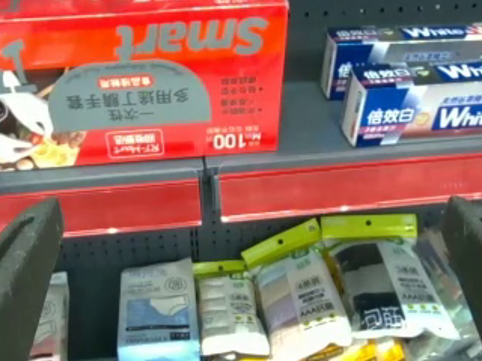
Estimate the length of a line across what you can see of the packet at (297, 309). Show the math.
Physical size ≈ 20.8 cm
Edges: (275, 237), (311, 354)
Apparent size = √((311 − 275)² + (354 − 237)²) = 122 px
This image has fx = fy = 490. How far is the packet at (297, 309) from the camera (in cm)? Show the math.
Depth = focal length × physical size ÷ apparent size = 490 × 20.8 ÷ 122 = 83.5 cm
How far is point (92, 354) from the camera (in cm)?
78.3
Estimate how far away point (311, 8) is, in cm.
62.4
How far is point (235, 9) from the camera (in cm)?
34.7
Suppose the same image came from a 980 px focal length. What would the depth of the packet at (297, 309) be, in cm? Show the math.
Depth = focal length × physical size ÷ apparent size = 980 × 20.8 ÷ 122 = 167.1 cm
